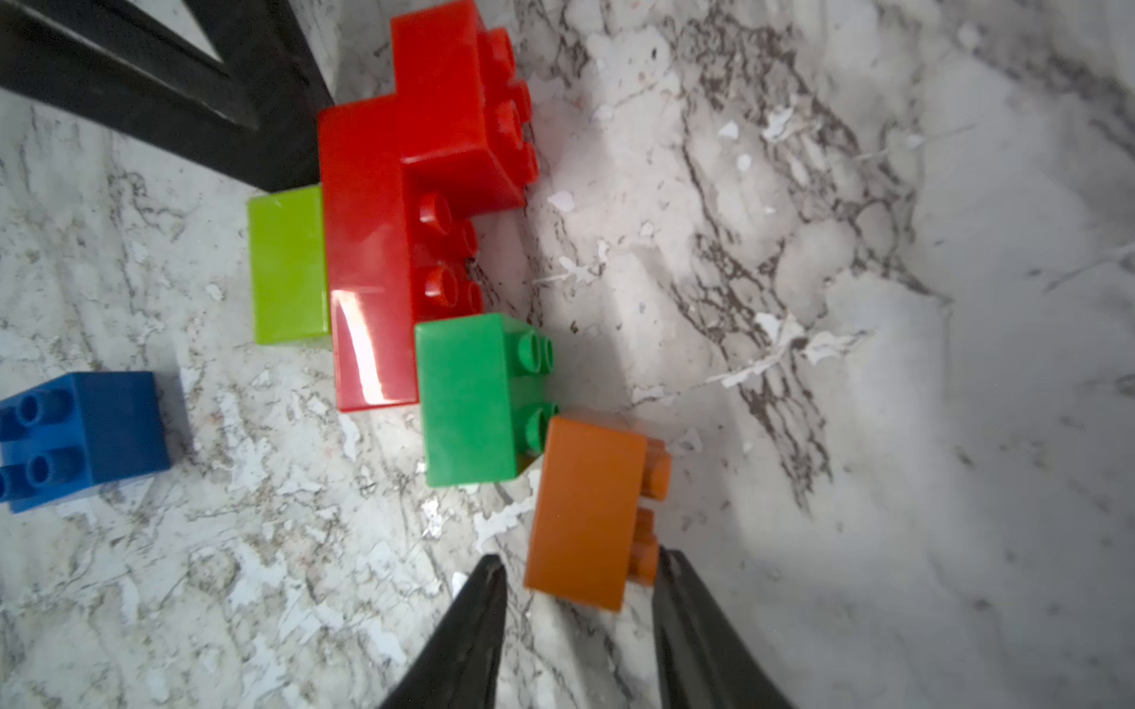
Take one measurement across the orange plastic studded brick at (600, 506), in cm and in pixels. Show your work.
Physical size: about 3.2 cm
Opposite edges: (585, 606), (613, 428)
Size in the image = sqrt((613 - 585)^2 + (606 - 428)^2) = 180 px
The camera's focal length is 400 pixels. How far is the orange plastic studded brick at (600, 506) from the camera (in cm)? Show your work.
Depth = focal length * physical size / size in the image = 400 * 3.2 / 180 = 7.1 cm
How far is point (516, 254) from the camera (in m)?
0.113
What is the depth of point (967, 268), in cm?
9.5
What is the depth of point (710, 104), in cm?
10.6
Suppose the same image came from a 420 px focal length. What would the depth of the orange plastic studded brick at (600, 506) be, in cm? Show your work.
Depth = focal length * physical size / size in the image = 420 * 3.2 / 180 = 7.5 cm
